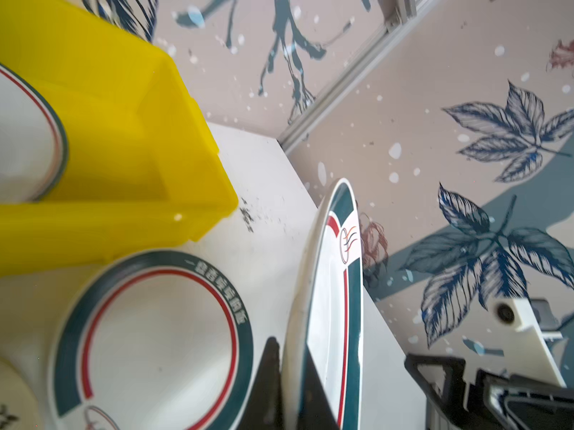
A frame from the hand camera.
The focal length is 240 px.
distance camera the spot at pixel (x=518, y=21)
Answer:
45.9cm.
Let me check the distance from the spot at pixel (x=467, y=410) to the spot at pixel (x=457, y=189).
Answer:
40.8cm.
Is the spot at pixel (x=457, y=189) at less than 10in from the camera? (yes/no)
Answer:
No.
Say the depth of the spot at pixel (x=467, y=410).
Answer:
27.5cm.
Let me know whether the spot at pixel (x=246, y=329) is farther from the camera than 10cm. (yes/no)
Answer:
Yes.
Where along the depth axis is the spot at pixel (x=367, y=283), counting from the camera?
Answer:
68.2cm.
